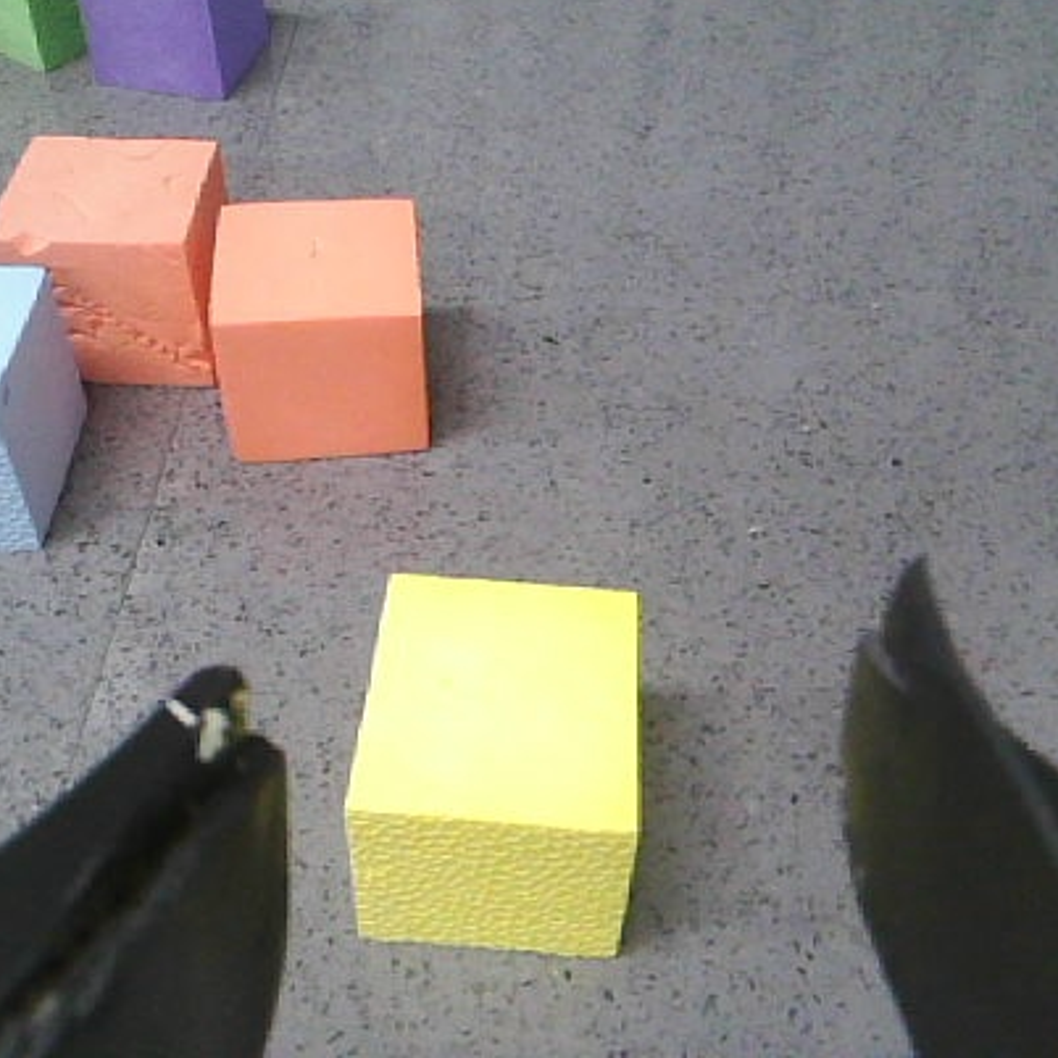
[INFO] the yellow cube located at (493, 809) width, estimated (m): 0.06
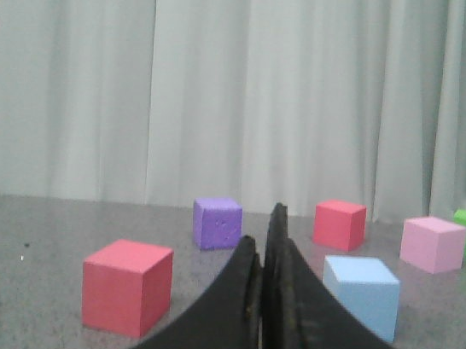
[INFO] the pink cube located at (126, 287) width, estimated (m): 0.08
